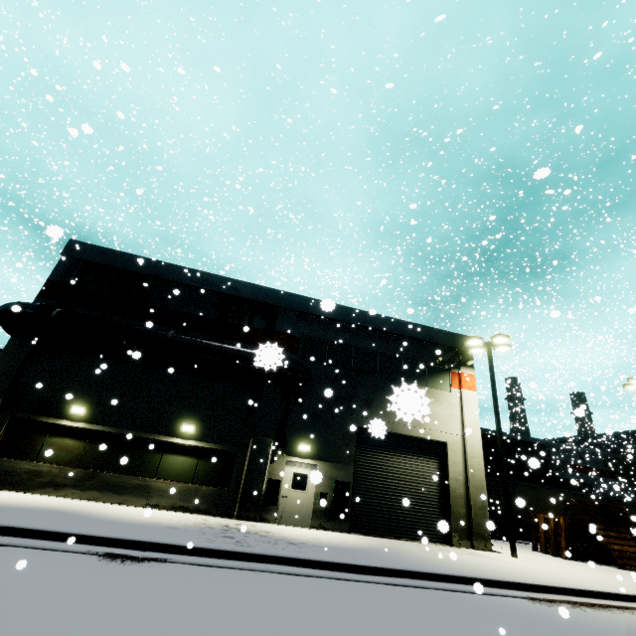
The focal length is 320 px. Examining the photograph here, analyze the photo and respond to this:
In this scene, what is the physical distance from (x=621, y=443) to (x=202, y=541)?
7101 cm

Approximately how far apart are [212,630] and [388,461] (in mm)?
12949

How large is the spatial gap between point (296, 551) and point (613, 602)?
29.6 ft

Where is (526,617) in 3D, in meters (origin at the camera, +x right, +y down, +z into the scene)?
(4.43, 6.37, 6.76)

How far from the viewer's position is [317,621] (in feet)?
16.4

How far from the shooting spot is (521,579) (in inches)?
354

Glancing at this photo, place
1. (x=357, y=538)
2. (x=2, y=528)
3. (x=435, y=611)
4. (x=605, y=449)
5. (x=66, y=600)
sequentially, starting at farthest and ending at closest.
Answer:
(x=605, y=449) > (x=357, y=538) > (x=2, y=528) > (x=435, y=611) > (x=66, y=600)

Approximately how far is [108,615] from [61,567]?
234 cm

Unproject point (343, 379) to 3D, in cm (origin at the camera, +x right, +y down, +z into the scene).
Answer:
(134, 323, 1680)

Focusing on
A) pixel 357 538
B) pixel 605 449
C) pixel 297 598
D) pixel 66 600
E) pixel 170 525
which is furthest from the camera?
pixel 605 449

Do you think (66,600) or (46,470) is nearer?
(66,600)

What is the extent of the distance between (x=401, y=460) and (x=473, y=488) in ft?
12.3

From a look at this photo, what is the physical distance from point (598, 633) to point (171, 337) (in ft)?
51.2

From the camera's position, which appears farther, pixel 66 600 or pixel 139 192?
pixel 139 192

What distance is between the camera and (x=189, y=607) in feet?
15.8

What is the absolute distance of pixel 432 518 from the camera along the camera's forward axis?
15250 millimetres

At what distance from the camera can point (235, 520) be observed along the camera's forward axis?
12.1 meters

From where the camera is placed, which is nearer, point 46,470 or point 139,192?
point 139,192

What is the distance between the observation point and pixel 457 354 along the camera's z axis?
19172 millimetres

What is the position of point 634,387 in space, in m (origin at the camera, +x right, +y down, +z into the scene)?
(20.12, 4.39, 20.22)

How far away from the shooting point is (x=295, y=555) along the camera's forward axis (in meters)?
7.81

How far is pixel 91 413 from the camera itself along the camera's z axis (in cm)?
1341

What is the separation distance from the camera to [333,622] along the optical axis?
5.07 metres
